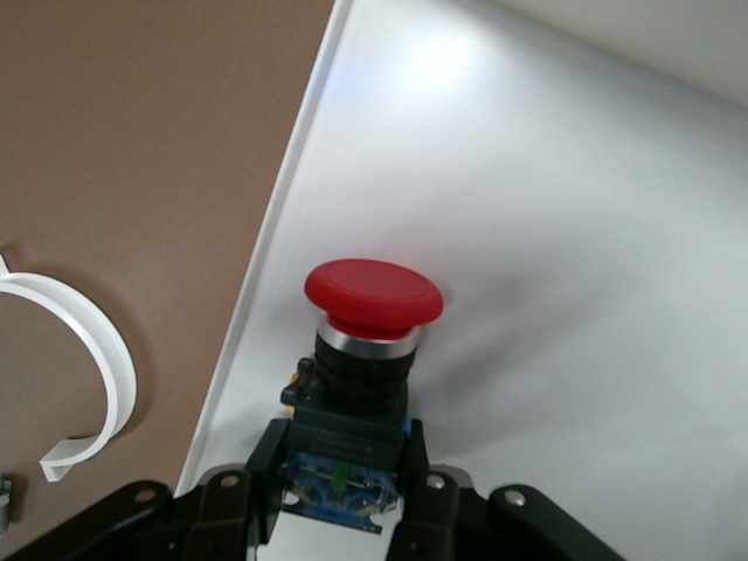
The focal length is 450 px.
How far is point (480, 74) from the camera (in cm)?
22.3
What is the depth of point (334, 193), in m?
0.25
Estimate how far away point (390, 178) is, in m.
0.24
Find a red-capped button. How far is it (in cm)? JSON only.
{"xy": [369, 298], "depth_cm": 17.0}
